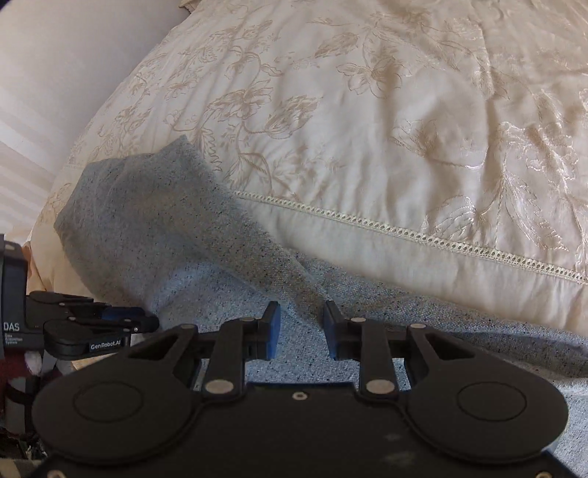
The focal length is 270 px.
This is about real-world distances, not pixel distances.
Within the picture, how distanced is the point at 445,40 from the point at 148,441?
14.02 inches

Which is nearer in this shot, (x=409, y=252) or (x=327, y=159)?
(x=409, y=252)

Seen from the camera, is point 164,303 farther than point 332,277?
Yes

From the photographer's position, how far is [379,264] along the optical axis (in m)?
0.17

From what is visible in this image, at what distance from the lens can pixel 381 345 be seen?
0.253 feet

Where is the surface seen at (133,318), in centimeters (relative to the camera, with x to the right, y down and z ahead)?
(-16.1, 7.0, 22.0)

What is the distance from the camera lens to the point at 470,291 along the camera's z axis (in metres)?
0.14

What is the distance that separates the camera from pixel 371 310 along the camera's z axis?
0.15 metres

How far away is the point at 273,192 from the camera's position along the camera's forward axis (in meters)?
0.22

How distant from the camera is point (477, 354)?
0.06 meters

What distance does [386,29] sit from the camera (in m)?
0.23

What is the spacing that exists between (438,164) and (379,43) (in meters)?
0.17

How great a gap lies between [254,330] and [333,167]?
0.489 ft

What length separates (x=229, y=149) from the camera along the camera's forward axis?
257 mm

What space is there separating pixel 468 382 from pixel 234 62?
419mm

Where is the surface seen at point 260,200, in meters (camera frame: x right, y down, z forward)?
(-0.034, -0.038, 0.223)

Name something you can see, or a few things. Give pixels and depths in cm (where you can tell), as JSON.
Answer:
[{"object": "embroidered bedspread", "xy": [386, 129], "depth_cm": 19.7}, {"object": "pale wall", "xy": [55, 74]}, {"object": "pants", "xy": [154, 228], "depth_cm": 24.2}]

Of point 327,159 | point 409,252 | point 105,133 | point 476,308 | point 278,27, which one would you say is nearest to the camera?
point 476,308
